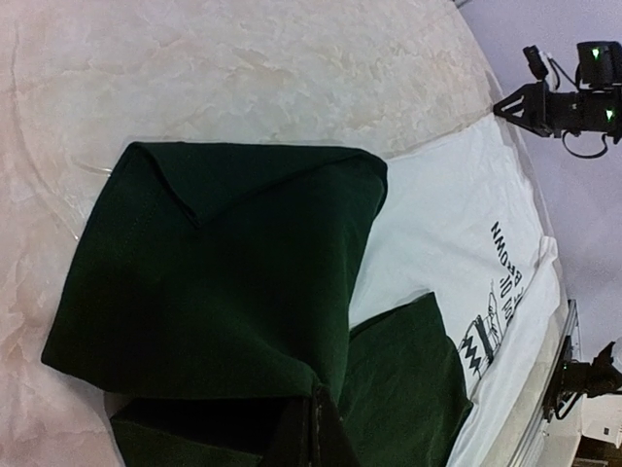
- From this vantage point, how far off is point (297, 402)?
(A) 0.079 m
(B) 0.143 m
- (A)
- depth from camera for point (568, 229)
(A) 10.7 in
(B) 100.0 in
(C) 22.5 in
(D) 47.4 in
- (C)
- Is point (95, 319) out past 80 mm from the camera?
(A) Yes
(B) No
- (A)
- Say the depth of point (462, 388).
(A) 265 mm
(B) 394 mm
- (A)
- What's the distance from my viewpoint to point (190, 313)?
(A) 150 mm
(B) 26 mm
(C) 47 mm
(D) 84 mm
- (A)
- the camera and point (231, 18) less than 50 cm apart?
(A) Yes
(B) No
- (A)
